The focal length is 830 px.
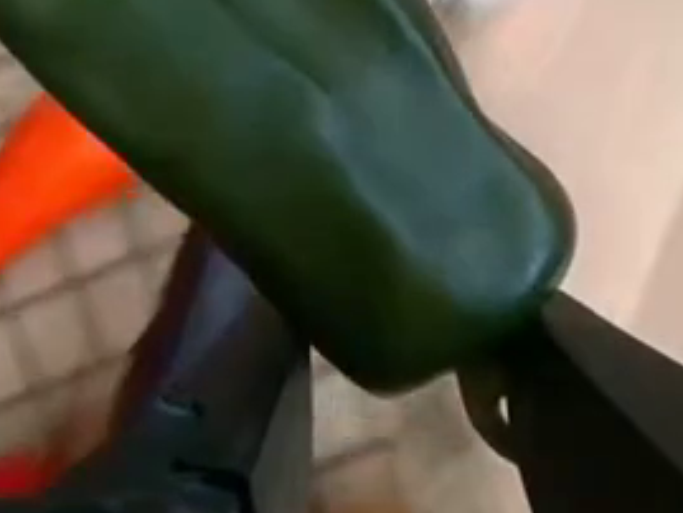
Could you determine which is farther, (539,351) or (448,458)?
(448,458)

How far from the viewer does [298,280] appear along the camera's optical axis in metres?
0.085

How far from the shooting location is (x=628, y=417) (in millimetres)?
72

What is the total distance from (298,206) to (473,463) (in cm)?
20.5

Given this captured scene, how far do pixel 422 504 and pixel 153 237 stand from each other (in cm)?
12.3

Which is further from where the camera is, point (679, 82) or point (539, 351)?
point (679, 82)

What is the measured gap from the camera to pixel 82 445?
11.20 inches

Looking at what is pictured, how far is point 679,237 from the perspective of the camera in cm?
25.7

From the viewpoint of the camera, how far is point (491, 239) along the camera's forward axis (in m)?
0.087

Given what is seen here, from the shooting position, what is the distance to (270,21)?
3.06 inches

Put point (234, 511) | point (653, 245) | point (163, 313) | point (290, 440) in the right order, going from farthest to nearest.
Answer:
point (653, 245), point (163, 313), point (290, 440), point (234, 511)

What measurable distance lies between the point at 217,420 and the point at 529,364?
0.040 metres

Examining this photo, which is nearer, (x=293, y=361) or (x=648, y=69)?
(x=293, y=361)

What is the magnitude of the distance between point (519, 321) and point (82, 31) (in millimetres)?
55

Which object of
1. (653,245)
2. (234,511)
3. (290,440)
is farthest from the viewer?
(653,245)

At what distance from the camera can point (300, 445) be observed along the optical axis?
84 mm

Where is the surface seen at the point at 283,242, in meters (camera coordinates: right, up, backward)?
(-0.006, 0.002, -0.083)

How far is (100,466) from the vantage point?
63 mm

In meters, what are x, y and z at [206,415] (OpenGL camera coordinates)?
(-0.011, -0.013, -0.070)

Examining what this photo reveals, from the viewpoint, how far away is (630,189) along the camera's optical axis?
257 millimetres

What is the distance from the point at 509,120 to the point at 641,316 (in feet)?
0.242

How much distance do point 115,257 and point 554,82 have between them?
0.155 metres

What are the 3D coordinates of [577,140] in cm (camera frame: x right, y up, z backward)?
(7.4, 3.7, -25.8)
